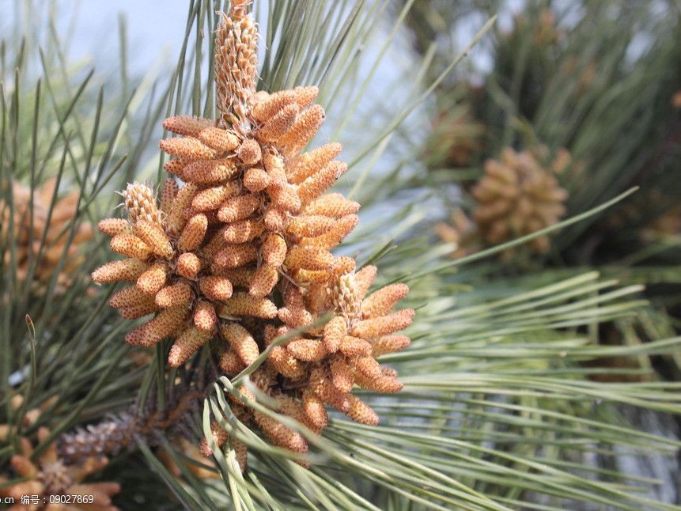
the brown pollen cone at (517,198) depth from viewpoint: 53.4 cm
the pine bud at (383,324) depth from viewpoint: 32.7 cm
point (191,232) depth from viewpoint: 32.0 cm
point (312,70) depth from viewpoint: 35.2 cm
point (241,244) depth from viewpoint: 32.5 cm
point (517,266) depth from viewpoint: 54.1 cm
